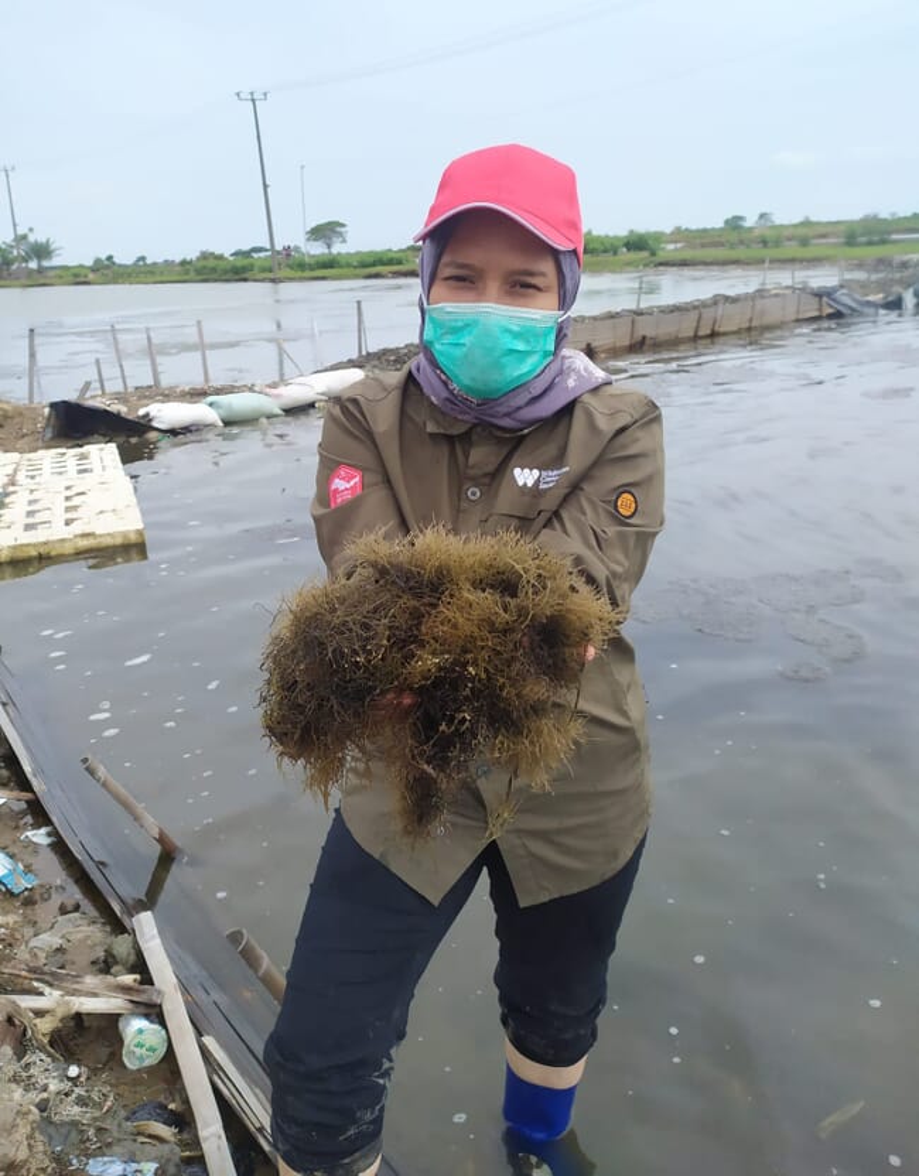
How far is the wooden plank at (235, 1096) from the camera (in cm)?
277.5
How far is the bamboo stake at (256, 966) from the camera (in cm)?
338.7
